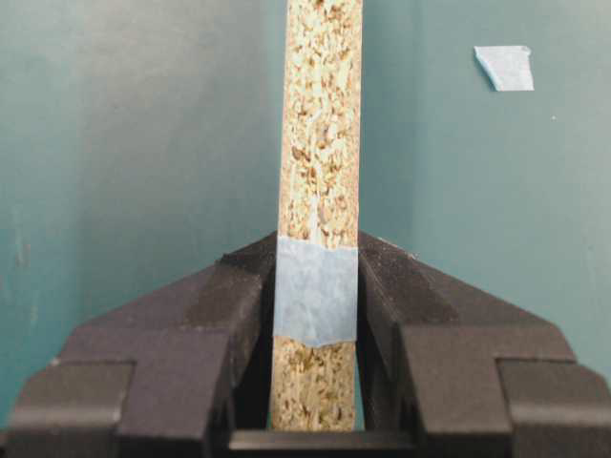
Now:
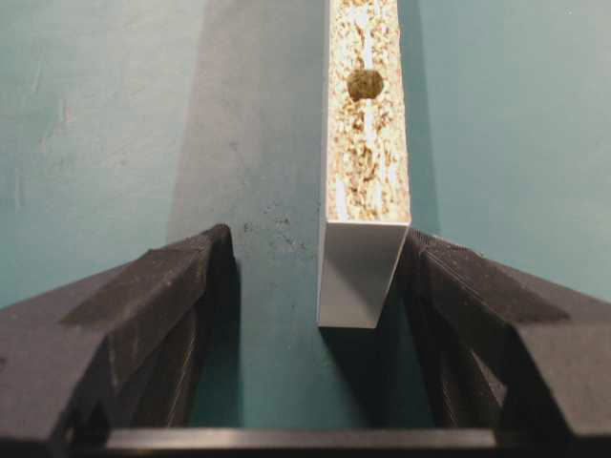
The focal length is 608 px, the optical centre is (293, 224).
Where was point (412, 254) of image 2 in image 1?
on the gripper
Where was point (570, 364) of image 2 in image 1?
on the gripper
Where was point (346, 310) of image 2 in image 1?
out of view
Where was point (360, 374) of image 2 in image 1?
out of view
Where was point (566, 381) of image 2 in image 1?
on the gripper
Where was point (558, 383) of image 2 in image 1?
on the gripper
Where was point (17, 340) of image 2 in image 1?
on the gripper
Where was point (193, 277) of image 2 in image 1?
on the gripper
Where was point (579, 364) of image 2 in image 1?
on the gripper
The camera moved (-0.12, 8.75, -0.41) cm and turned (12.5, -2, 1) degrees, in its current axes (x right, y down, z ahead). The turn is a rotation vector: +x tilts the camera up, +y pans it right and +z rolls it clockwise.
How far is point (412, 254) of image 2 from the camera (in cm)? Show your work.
Match in image 1: it moves with the camera, so can't triangulate
Depth by eye ≈ 13.7 cm
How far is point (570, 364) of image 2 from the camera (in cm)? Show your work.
Match in image 1: it moves with the camera, so can't triangulate
Depth by eye ≈ 7.5 cm
